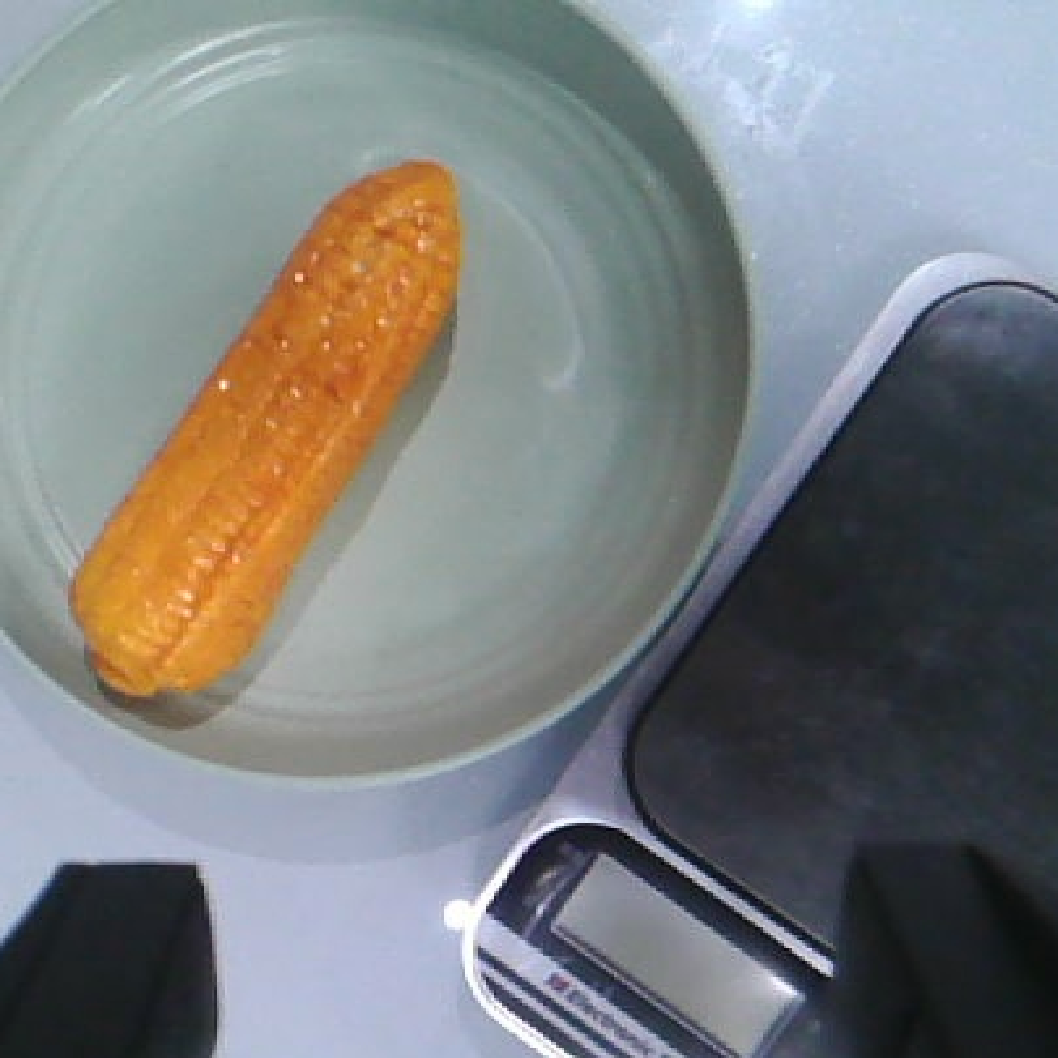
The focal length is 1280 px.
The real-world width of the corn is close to 37 millimeters.
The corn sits 277 millimeters from the camera.
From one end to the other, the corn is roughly 135 millimeters.
